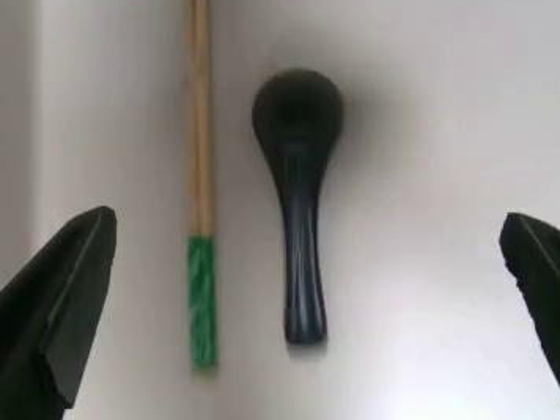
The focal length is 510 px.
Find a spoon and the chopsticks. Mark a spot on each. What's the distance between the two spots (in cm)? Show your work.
Spoon: pixel (301, 206), depth ≈ 26.4 cm
Chopsticks: pixel (198, 192), depth ≈ 27.6 cm
Offset across the image ≈ 5.5 cm
Depth offset = 27.6 - 26.4 = 1.2 cm
Distance = √(offset across the image² + depth offset²) = √(5.5² + 1.2²) = 5.6 cm
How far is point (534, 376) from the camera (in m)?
0.270
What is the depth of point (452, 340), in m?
0.274
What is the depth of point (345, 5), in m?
0.272
